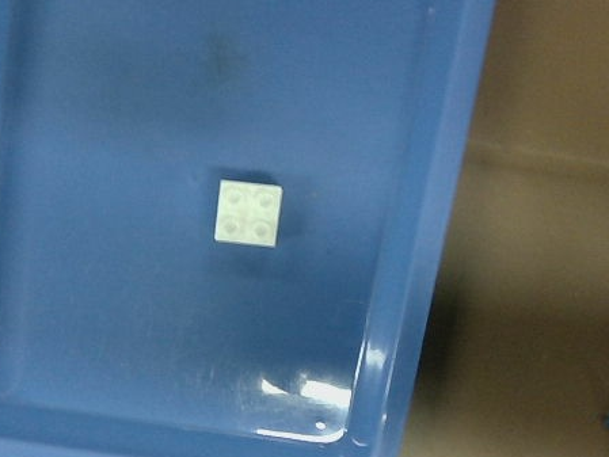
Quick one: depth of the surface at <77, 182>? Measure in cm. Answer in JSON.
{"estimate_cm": 36.6}
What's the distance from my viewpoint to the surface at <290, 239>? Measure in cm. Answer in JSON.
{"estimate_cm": 37.0}
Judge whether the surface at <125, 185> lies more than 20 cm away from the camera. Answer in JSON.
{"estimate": true}
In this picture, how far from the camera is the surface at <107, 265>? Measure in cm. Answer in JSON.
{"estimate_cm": 36.6}
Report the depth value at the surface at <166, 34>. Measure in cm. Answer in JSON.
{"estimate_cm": 36.6}
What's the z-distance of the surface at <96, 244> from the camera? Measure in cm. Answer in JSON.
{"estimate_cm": 36.6}
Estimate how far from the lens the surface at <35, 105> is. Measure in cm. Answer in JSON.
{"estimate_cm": 36.3}
